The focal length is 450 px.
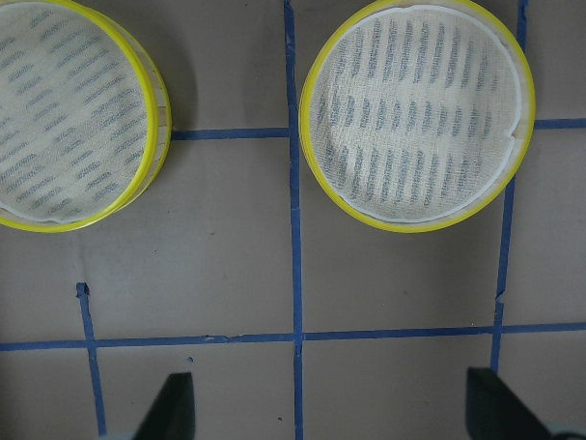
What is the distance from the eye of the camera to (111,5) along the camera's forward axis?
44.4 centimetres

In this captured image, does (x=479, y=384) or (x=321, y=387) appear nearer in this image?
(x=479, y=384)

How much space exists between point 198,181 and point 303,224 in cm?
12.5

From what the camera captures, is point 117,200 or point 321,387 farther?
point 321,387

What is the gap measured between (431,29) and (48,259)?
0.47m

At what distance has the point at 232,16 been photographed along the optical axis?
449 mm

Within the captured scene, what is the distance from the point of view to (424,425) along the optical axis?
56.1cm

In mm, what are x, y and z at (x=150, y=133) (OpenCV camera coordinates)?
(-128, -77, 402)

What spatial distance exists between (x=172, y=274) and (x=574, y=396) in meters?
0.52

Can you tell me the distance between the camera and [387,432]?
1.845 ft

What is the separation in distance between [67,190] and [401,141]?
0.34m

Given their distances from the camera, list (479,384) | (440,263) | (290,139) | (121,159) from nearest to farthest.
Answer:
(479,384), (121,159), (290,139), (440,263)

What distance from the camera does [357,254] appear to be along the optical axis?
50.9cm

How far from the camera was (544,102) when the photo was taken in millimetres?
473

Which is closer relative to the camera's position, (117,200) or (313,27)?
(117,200)

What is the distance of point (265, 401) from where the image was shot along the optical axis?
0.55 metres

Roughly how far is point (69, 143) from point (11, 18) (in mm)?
119

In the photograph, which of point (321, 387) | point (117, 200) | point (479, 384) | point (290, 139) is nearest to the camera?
point (479, 384)

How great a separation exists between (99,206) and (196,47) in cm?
18.8

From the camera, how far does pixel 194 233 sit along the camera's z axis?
500mm

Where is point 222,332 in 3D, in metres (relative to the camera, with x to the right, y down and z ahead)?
(-0.083, 0.132, 0.528)

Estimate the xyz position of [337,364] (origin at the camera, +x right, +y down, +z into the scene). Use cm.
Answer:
(5.4, 17.3, 53.9)

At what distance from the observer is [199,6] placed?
1.464 feet
